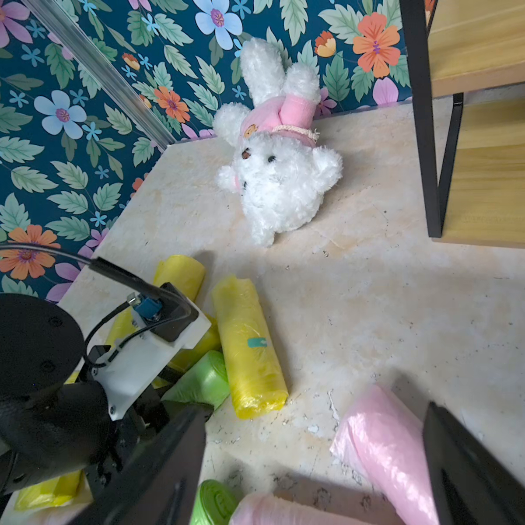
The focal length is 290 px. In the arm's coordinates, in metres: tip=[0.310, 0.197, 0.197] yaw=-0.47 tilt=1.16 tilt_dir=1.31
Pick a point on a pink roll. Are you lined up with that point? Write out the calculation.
Pink roll: pixel (385, 445)
Where the gripper would land, going straight down: (401, 463)
Offset right in the image ≈ -0.009 m
Offset up in the image ≈ 0.010 m
Image right, in the arm's axes = (cos(yaw), sin(yaw)) = (cos(-0.47), sin(-0.47)) = (0.892, -0.453)
Image up, in the arm's axes = (-sin(yaw), cos(yaw)) = (0.453, 0.892)
Move = offset right × image right + offset up × image up = -0.009 × (0.892, -0.453) + 0.010 × (0.453, 0.892) = (-0.003, 0.013) m
Target = tip + move = (0.310, 0.197) + (-0.003, 0.013) = (0.307, 0.210) m
Length of the move = √((-0.003)² + 0.013²) = 0.013 m
Lined up (within 0.02 m)? 0.013 < 0.02, so yes
